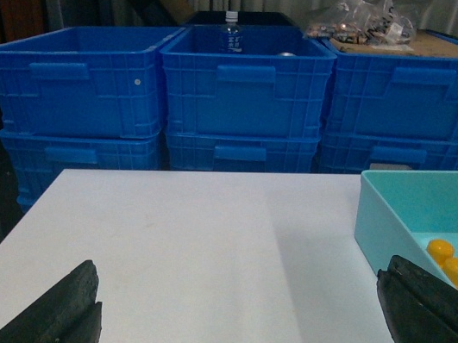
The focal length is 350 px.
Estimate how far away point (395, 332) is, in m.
0.097
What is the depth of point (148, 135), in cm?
65.5
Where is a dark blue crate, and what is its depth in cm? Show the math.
Location: (389, 96)
Edges: (398, 136), (404, 56)
Apparent size = sqrt((404 - 398)**2 + (136 - 56)**2) = 80 px
Physical size ~ 15.5 cm
Depth = focal length * physical size / apparent size = 350 * 15.5 / 80 = 67.8 cm
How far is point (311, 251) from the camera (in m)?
0.472
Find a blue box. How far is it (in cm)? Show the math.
Location: (259, 93)
Edges: (167, 79), (325, 83)
Apparent size = sqrt((325 - 167)**2 + (83 - 79)**2) = 158 px
Physical size ~ 28.8 cm
Depth = focal length * physical size / apparent size = 350 * 28.8 / 158 = 63.8 cm
